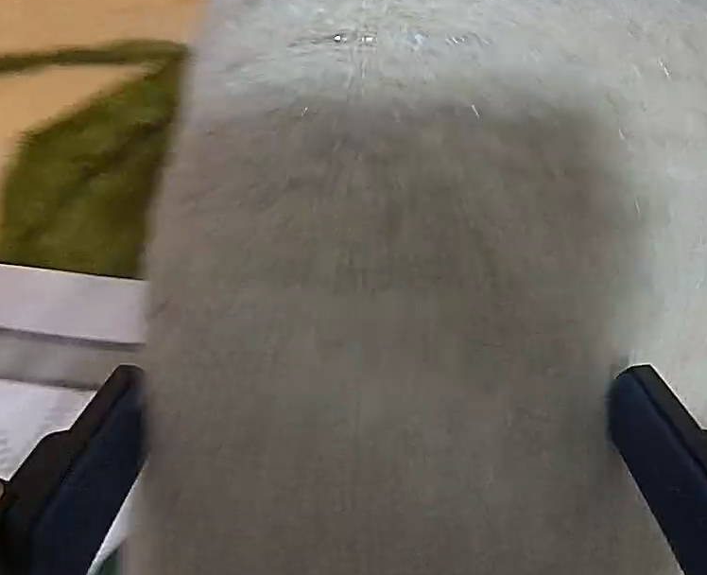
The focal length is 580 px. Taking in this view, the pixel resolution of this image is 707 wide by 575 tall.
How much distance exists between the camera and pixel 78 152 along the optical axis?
0.831ft

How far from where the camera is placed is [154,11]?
0.280 m

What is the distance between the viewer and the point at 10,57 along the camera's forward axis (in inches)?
10.34

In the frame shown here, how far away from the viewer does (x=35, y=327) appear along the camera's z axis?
0.227m

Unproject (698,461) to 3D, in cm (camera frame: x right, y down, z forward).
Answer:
(5.5, 3.1, 8.1)

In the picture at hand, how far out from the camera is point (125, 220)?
0.812ft

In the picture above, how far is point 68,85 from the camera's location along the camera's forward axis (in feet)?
0.860

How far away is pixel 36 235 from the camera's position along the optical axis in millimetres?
240

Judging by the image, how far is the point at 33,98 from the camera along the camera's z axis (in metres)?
0.258

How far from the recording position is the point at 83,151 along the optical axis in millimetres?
254

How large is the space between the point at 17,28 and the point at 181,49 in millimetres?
106

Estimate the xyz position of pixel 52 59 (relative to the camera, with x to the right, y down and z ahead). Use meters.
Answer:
(-0.165, -0.116, 0.266)

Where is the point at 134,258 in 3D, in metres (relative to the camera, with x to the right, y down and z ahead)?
(-0.097, -0.011, 0.244)
